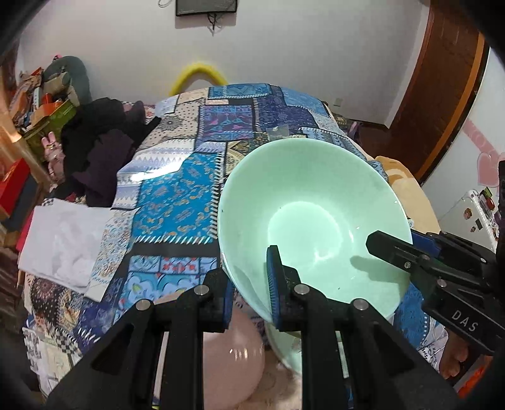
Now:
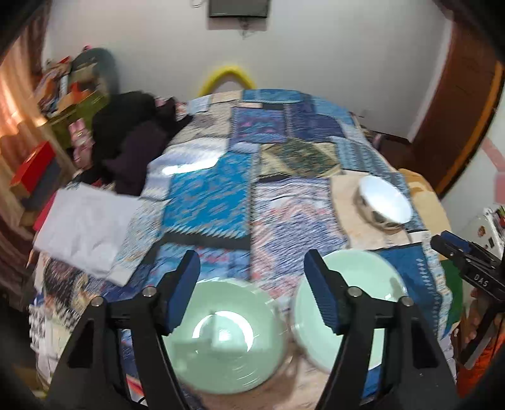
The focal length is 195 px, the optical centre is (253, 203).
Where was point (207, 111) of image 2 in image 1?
[174, 112]
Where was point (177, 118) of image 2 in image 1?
[145, 122]
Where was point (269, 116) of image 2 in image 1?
[236, 112]
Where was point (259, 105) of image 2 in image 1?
[226, 101]
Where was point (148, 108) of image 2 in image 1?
[115, 115]
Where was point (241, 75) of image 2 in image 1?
[211, 72]
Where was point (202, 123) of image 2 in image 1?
[169, 125]
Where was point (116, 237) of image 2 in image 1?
[92, 250]
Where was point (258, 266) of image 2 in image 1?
hidden
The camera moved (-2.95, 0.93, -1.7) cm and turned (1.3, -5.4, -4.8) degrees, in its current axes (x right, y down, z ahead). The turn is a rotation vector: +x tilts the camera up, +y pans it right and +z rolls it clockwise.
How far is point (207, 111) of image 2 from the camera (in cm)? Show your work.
Same point in image 1: (174, 112)
Lens distortion: too large to triangulate
Depth ≈ 69.1 cm
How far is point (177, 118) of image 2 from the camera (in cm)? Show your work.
Same point in image 1: (145, 122)
Lens distortion: too large to triangulate
Depth ≈ 71.2 cm
